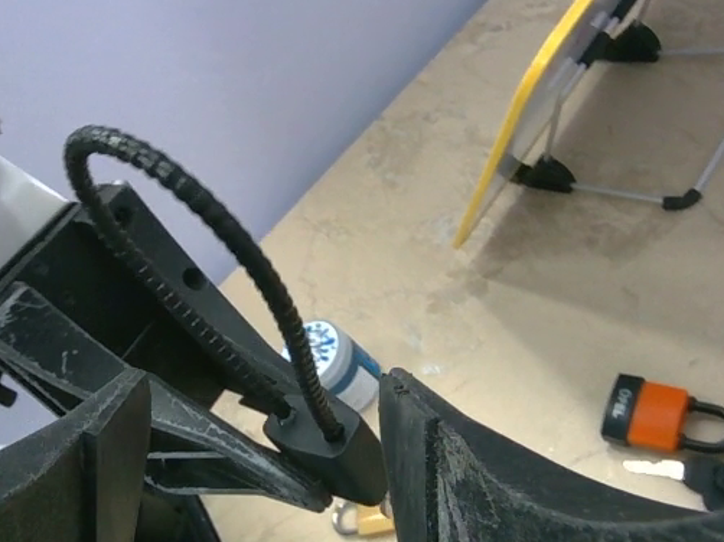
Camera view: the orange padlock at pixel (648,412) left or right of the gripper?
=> right
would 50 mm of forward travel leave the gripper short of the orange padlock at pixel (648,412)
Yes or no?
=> yes
